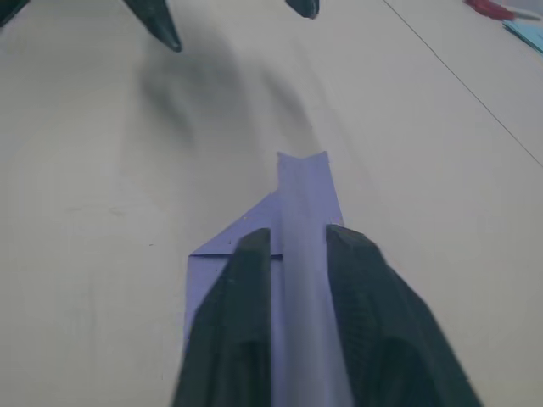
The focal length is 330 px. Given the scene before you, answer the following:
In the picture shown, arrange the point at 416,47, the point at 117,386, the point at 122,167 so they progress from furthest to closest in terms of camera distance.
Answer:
the point at 416,47
the point at 122,167
the point at 117,386

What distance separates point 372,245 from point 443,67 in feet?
0.998

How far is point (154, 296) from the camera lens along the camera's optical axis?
4.72 inches

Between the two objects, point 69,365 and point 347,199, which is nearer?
point 69,365

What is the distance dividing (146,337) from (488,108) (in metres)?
0.312

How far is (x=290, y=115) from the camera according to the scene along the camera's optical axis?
0.685 feet

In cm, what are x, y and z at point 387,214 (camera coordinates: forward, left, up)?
(17.2, -6.0, -0.7)

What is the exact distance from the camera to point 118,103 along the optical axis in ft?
0.592

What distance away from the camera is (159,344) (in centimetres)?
11.0

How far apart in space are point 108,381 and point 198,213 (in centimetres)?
7.0

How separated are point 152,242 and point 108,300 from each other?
0.027 meters

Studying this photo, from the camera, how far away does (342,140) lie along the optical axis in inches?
8.06

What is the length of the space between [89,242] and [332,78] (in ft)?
0.657

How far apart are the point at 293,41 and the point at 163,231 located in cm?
20.5

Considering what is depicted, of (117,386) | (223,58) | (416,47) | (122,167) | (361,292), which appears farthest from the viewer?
(416,47)

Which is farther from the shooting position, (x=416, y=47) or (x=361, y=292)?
(x=416, y=47)

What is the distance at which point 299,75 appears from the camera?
24.1 centimetres

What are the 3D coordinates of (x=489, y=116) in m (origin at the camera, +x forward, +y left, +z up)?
(0.275, -0.182, 0.071)

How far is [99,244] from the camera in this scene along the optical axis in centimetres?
12.7

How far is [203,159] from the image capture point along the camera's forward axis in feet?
0.550

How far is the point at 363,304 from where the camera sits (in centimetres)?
6.5

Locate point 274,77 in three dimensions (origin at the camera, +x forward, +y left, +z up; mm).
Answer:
(231, -2, 86)

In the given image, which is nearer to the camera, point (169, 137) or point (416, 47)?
point (169, 137)
